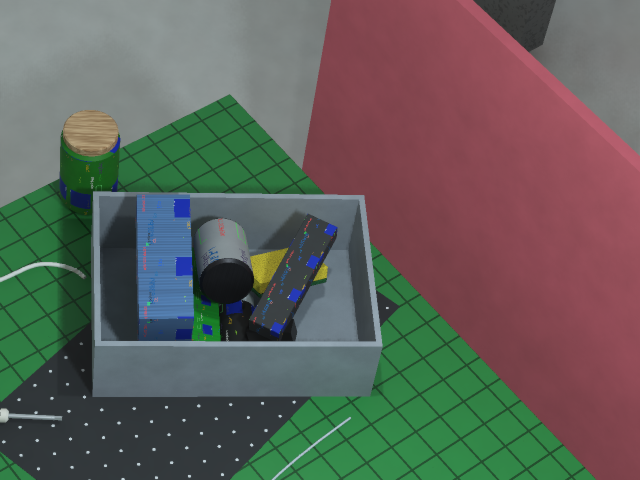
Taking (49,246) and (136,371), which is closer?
(136,371)

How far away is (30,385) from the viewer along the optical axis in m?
2.586

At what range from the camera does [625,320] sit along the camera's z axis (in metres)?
2.731

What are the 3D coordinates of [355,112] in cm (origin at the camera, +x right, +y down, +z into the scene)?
(5.7, -20.4, 307.3)

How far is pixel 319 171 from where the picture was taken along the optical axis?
3.254 meters

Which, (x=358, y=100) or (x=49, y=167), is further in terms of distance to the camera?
(x=49, y=167)

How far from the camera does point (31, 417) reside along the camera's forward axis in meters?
2.541

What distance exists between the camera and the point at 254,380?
8.487 feet

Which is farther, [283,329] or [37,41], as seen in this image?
[37,41]

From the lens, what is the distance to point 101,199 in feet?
8.708

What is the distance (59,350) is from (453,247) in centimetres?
70.2

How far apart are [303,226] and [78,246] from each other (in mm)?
347

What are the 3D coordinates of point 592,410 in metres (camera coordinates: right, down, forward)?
(0.413, 0.258, 2.904)

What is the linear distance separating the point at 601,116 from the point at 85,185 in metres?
1.880

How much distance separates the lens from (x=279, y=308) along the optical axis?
2.565m

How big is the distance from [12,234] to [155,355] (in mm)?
351

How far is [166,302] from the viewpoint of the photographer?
2519mm

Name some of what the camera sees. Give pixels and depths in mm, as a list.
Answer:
- box [164, 268]: 2545 mm
